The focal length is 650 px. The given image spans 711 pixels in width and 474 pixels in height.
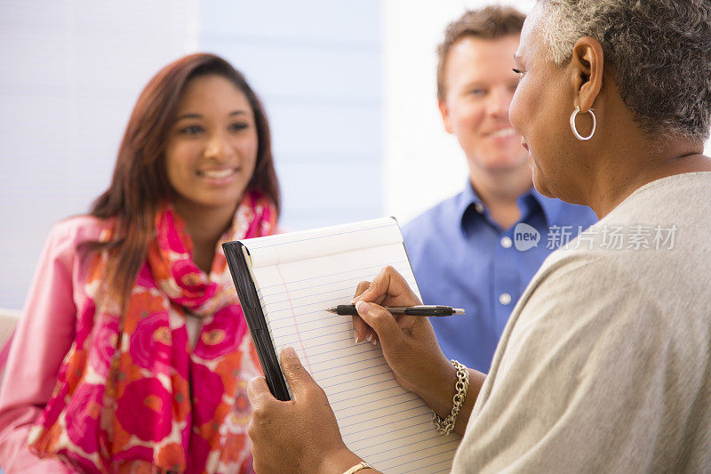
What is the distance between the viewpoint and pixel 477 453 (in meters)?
0.66

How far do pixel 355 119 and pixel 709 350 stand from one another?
188 inches

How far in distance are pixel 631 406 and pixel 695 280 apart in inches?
5.3

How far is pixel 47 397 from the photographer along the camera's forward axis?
170 centimetres

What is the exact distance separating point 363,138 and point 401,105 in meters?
0.44

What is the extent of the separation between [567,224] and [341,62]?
393 cm

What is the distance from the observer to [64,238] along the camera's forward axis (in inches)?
71.8

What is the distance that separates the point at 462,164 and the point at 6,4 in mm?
2948

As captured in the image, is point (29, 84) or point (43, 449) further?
point (29, 84)

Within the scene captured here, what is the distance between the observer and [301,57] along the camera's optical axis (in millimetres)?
5051

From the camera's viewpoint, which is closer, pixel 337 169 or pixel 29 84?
pixel 29 84

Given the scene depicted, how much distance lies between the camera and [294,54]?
5.03 metres

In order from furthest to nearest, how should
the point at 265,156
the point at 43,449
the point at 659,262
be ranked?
the point at 265,156 > the point at 43,449 > the point at 659,262

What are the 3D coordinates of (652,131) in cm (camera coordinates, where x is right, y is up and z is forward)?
(34, 12, 74)

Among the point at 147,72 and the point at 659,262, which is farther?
the point at 147,72

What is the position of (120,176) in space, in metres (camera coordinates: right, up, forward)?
(-0.69, 0.18, 1.90)

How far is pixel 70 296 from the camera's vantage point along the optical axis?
1.78 metres

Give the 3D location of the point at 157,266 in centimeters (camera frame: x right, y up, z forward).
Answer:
(-55, -8, 181)

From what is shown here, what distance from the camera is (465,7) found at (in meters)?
1.75

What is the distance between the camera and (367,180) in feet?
17.5

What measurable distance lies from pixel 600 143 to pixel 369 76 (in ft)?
15.2

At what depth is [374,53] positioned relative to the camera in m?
5.27

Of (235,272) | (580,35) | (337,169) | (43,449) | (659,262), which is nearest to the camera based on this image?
(659,262)
